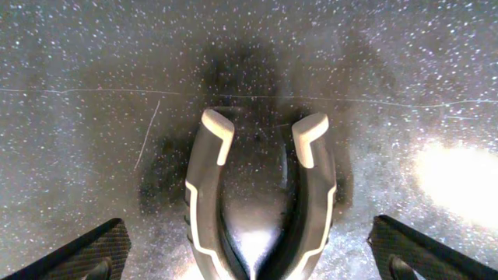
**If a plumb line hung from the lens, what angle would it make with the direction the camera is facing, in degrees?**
17

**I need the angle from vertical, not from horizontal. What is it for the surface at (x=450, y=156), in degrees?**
90

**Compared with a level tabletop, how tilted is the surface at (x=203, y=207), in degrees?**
4

